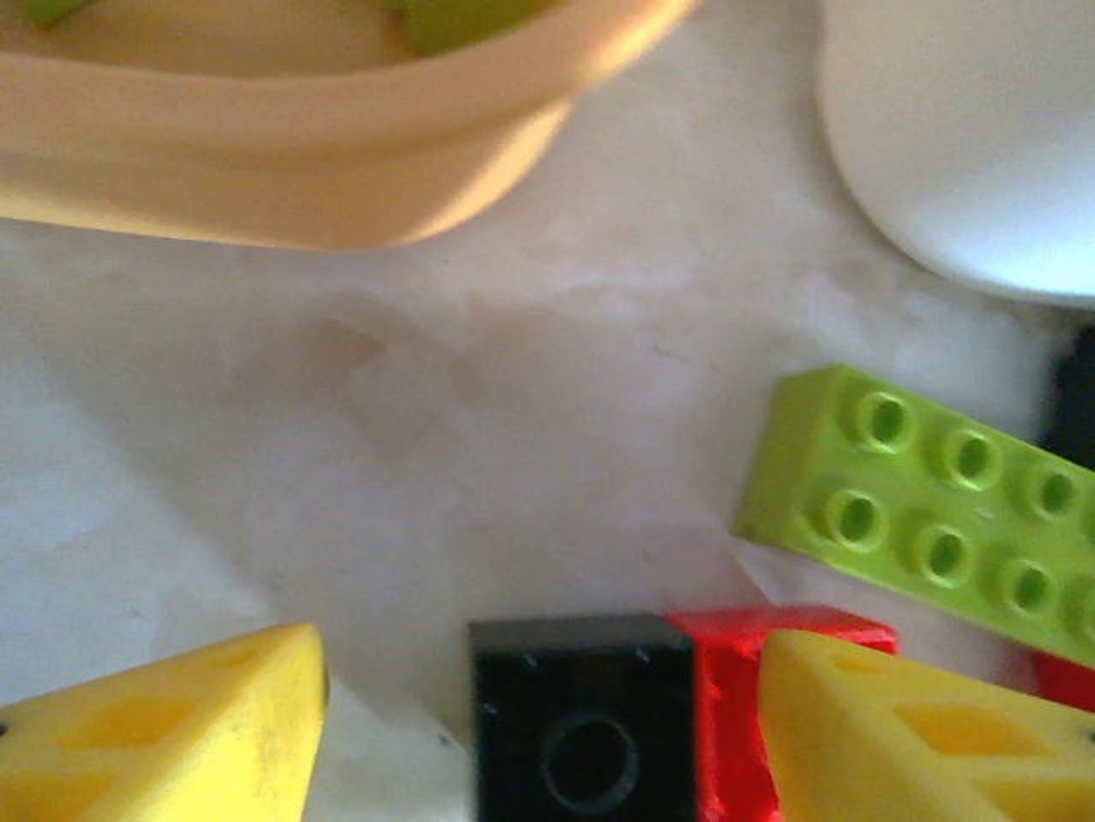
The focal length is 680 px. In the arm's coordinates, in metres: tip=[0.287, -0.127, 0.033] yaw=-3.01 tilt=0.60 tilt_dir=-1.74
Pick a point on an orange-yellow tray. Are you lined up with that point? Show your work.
Orange-yellow tray: at (308, 154)
Where the gripper would land if it went straight down: (542, 662)
Error right in the picture ≈ -0.028 m
Error up in the picture ≈ 0.049 m
Picture right, in the arm's axes = (cos(yaw), sin(yaw)) = (cos(-3.01), sin(-3.01)) = (-0.991, -0.131)
Picture up, in the arm's axes = (-sin(yaw), cos(yaw)) = (0.131, -0.991)
Move = error right * picture right + error up * picture up = -0.028 * (-0.991, -0.131) + 0.049 * (0.131, -0.991) = (0.034, -0.045) m
New position = tip + move = (0.287, -0.127) + (0.034, -0.045) = (0.321, -0.172) m
Length of the move = sqrt(0.034^2 + (-0.045)^2) = 0.056 m
Lined up (within 0.02 m)? 0.056 >= 0.02, so no
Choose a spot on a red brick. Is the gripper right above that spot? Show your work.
Red brick: at (728, 684)
Where the gripper would land if it went straight down: (542, 662)
Error right in the picture ≈ 0.029 m
Error up in the picture ≈ -0.005 m
Picture right, in the arm's axes = (cos(yaw), sin(yaw)) = (cos(-3.01), sin(-3.01)) = (-0.991, -0.131)
Picture up, in the arm's axes = (-sin(yaw), cos(yaw)) = (0.131, -0.991)
Move = error right * picture right + error up * picture up = 0.029 * (-0.991, -0.131) + (-0.005) * (0.131, -0.991) = (-0.029, 0.001) m
New position = tip + move = (0.287, -0.127) + (-0.029, 0.001) = (0.258, -0.126) m
Length of the move = sqrt((-0.029)^2 + 0.001^2) = 0.029 m
Lined up (within 0.02 m)? 0.029 >= 0.02, so no
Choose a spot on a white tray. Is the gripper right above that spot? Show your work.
White tray: at (976, 154)
Where the gripper would land if it went straight down: (542, 662)
Error right in the picture ≈ 0.059 m
Error up in the picture ≈ 0.072 m
Picture right, in the arm's axes = (cos(yaw), sin(yaw)) = (cos(-3.01), sin(-3.01)) = (-0.991, -0.131)
Picture up, in the arm's axes = (-sin(yaw), cos(yaw)) = (0.131, -0.991)
Move = error right * picture right + error up * picture up = 0.059 * (-0.991, -0.131) + 0.072 * (0.131, -0.991) = (-0.049, -0.079) m
New position = tip + move = (0.287, -0.127) + (-0.049, -0.079) = (0.238, -0.206) m
Length of the move = sqrt((-0.049)^2 + (-0.079)^2) = 0.093 m
Lined up (within 0.02 m)? 0.093 >= 0.02, so no
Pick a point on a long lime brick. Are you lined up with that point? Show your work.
Long lime brick: at (931, 504)
Where the gripper would land if it went straight down: (542, 662)
Error right in the picture ≈ 0.062 m
Error up in the picture ≈ 0.022 m
Picture right, in the arm's axes = (cos(yaw), sin(yaw)) = (cos(-3.01), sin(-3.01)) = (-0.991, -0.131)
Picture up, in the arm's axes = (-sin(yaw), cos(yaw)) = (0.131, -0.991)
Move = error right * picture right + error up * picture up = 0.062 * (-0.991, -0.131) + 0.022 * (0.131, -0.991) = (-0.059, -0.030) m
New position = tip + move = (0.287, -0.127) + (-0.059, -0.030) = (0.228, -0.157) m
Length of the move = sqrt((-0.059)^2 + (-0.030)^2) = 0.066 m
Lined up (within 0.02 m)? 0.066 >= 0.02, so no
